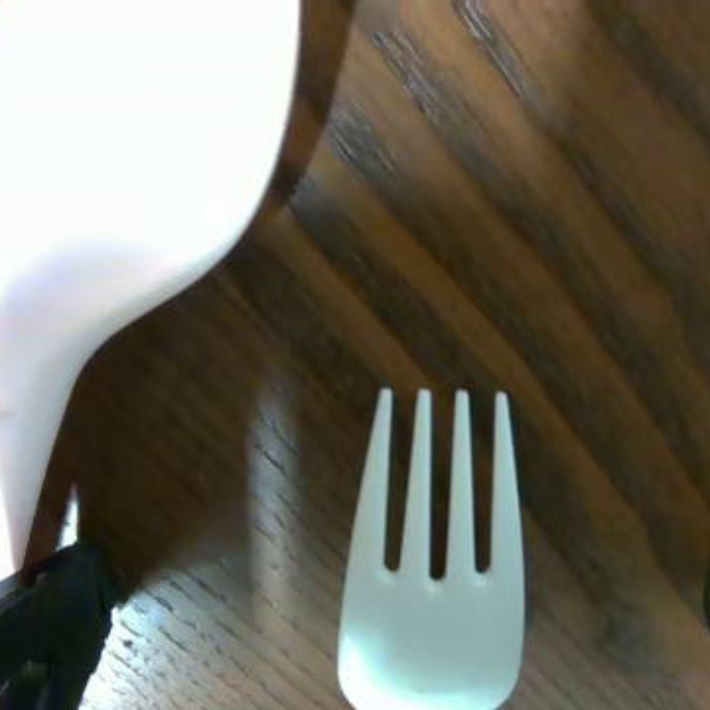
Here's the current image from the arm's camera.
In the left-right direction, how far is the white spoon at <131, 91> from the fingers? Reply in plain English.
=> Seen from the wrist camera, the white spoon at <131, 91> is offset from the fingertips by 2.9 centimetres left.
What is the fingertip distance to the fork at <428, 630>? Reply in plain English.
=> The distance from the fingertips to the fork at <428, 630> is 0.8 centimetres.
